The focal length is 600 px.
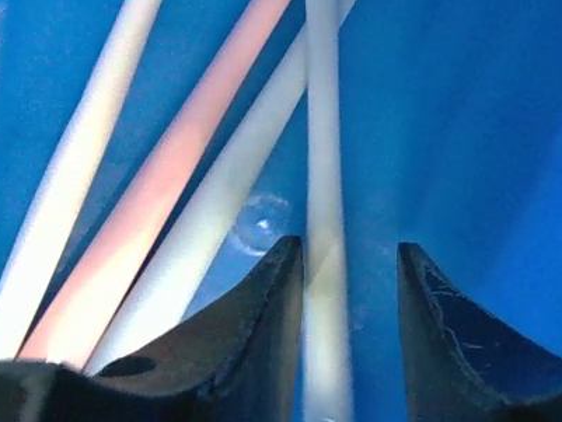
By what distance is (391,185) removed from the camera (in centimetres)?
14.9

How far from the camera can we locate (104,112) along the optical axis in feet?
0.430

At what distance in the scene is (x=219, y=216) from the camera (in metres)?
0.146

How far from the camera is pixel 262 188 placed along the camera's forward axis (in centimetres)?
14.6

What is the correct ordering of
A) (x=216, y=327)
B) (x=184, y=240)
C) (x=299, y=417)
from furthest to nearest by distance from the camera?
(x=299, y=417)
(x=184, y=240)
(x=216, y=327)

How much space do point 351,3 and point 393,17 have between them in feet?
0.035

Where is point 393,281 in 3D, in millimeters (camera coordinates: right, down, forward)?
(31, 19, 163)

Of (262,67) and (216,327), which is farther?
(262,67)

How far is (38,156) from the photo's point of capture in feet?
0.461

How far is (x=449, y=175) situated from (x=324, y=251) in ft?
0.120

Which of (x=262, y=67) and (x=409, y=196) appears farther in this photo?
(x=409, y=196)

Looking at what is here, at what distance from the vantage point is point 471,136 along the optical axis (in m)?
0.143

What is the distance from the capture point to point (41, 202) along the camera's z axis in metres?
0.140

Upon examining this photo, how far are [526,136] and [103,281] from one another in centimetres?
10.9

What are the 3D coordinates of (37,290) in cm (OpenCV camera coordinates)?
(-5.7, 1.9, 15.1)

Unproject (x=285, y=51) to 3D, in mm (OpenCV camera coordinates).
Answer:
(1, -34, 128)

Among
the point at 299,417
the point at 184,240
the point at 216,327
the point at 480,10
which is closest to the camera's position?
the point at 216,327

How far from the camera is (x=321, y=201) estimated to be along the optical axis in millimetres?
146

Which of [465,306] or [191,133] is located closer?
[465,306]

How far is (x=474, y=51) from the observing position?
13.2cm

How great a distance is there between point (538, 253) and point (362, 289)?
1.87 inches

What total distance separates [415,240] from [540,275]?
0.107ft

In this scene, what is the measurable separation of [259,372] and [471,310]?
3.6 cm
